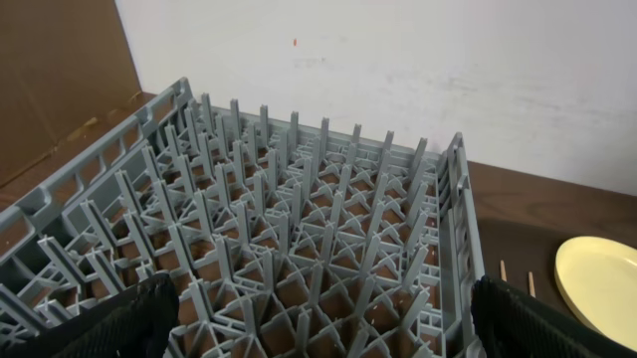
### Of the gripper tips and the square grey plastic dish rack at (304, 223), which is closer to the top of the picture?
The square grey plastic dish rack at (304, 223)

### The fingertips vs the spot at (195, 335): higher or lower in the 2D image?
Higher

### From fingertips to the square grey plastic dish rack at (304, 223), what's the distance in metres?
About 0.361 m

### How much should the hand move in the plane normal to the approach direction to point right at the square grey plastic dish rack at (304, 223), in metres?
Left 0.024 m, down 0.183 m

